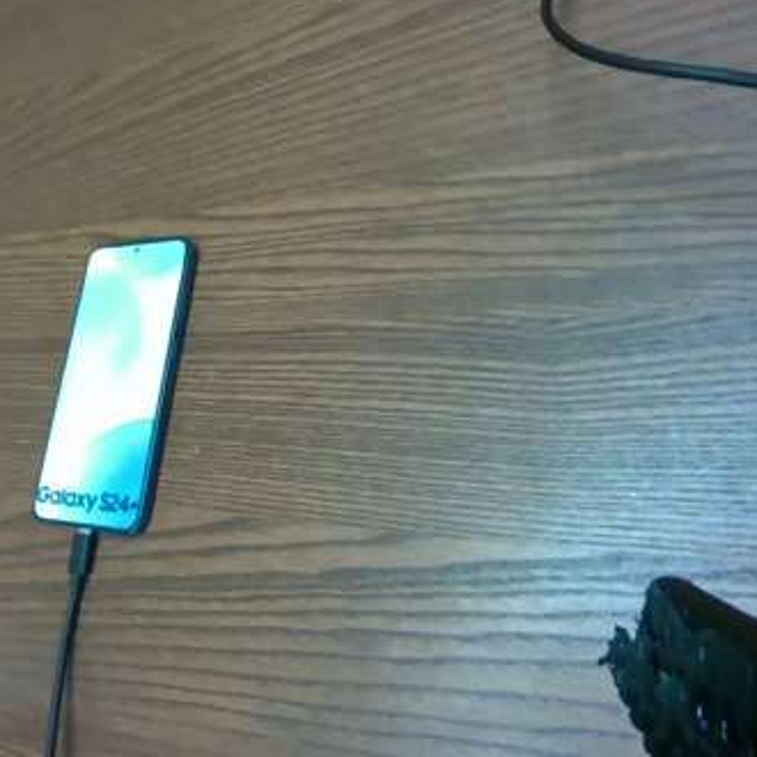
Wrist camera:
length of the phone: 15.7 cm
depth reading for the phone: 39.2 cm
